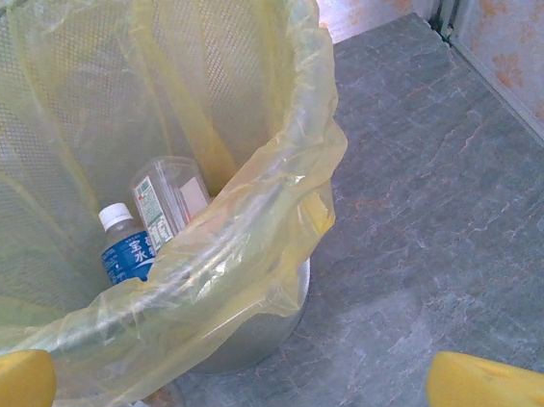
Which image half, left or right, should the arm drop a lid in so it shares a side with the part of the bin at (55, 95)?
left
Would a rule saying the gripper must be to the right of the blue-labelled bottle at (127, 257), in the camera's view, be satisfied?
yes
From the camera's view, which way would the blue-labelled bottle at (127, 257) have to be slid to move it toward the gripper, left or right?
right
